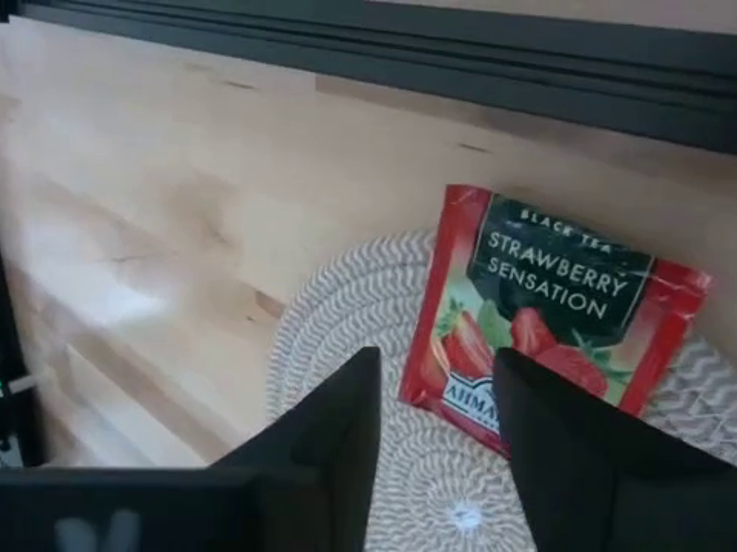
1. I'm wondering how far the spot at pixel x=52, y=348 is from the spot at pixel x=711, y=492. Use m. Tell me briefly.
Roughly 0.468 meters in a straight line.
2. I'm wondering how far the spot at pixel x=54, y=272 is from the spot at pixel x=49, y=348. Use m. Tell me briefly.
Roughly 0.091 meters in a straight line.
3. I'm wondering how far the spot at pixel x=383, y=505 is from the spot at pixel x=20, y=264. Use m. Tell me briefly.
Roughly 0.364 meters in a straight line.
